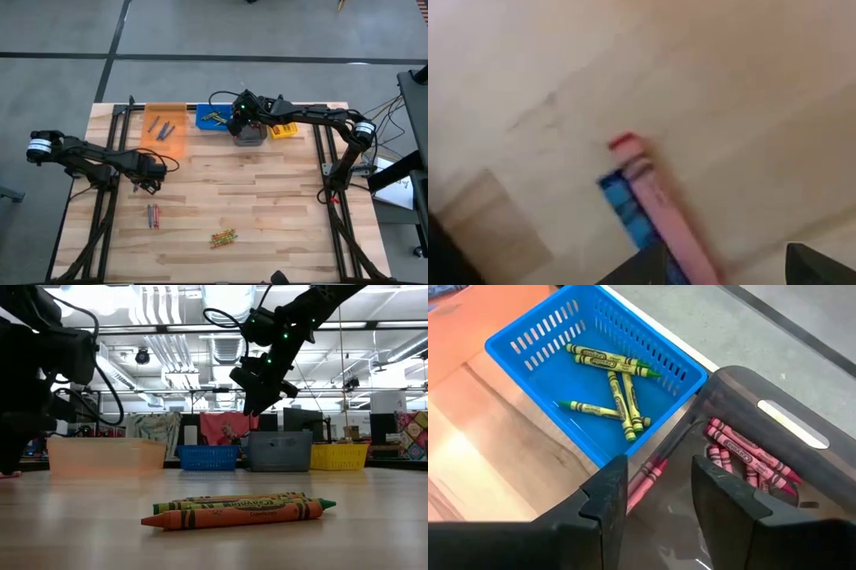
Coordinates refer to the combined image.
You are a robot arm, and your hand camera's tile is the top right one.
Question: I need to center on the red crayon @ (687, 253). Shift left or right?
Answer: left

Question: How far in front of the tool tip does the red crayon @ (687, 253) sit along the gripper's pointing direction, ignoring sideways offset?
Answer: about 10 millimetres

